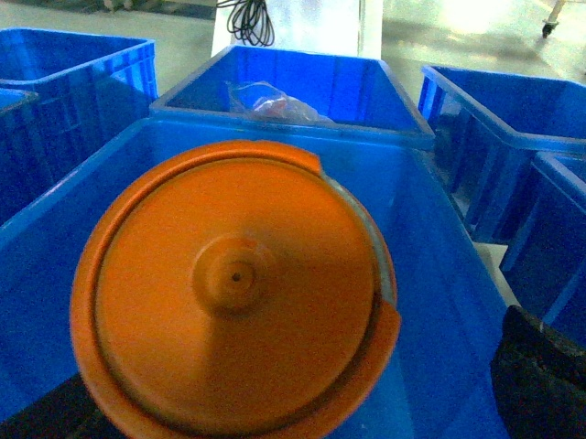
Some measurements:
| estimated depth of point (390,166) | 0.441 meters |
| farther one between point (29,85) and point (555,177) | point (29,85) |
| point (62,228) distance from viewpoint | 0.288 meters |
